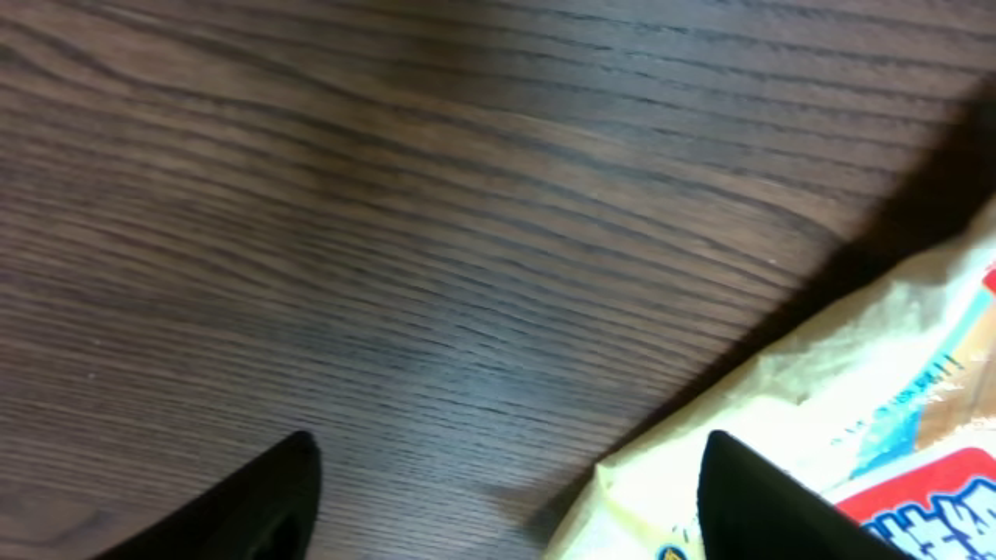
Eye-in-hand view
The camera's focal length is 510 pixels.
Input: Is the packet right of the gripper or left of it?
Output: right
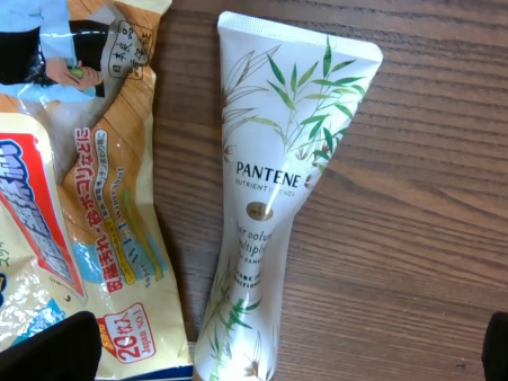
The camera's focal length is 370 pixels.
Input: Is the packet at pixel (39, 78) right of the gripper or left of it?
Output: left
